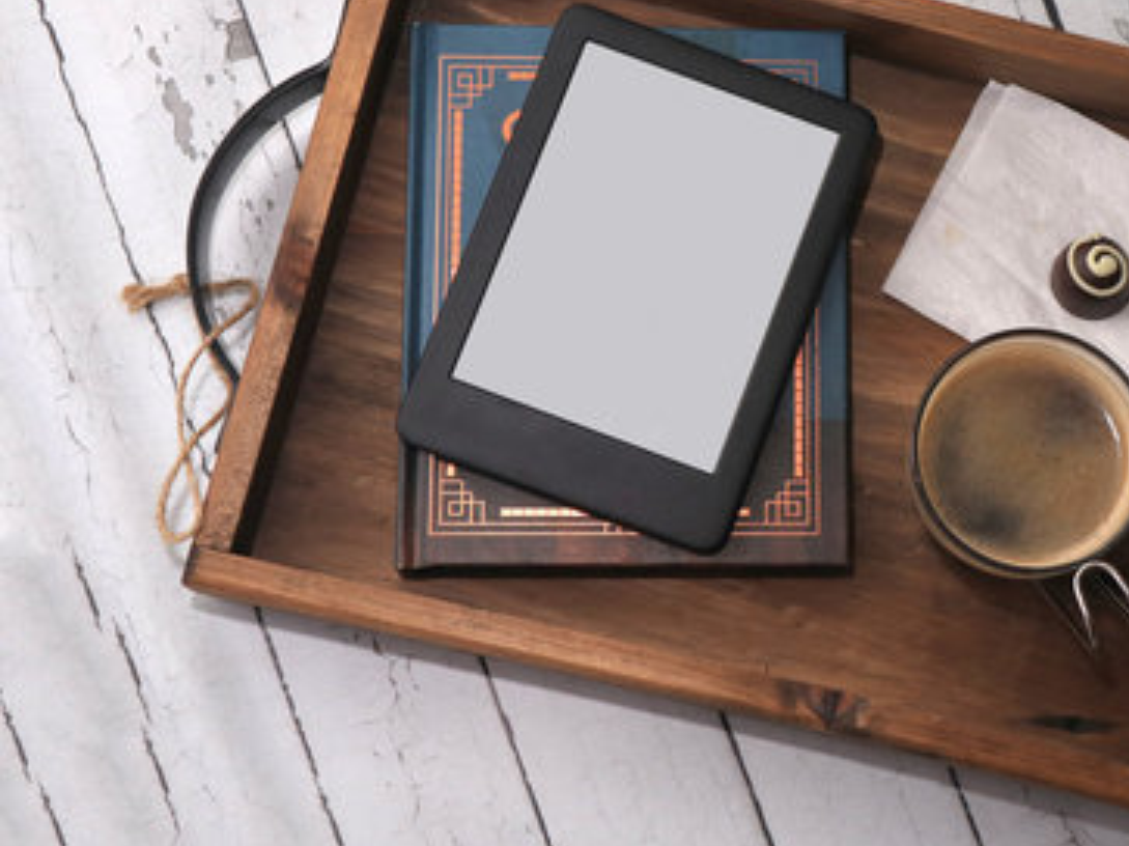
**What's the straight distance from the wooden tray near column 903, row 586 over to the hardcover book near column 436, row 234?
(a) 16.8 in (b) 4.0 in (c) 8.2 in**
c

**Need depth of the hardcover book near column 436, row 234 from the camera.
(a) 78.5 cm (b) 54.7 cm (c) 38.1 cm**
a

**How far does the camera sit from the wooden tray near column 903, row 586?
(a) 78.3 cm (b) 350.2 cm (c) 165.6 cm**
a

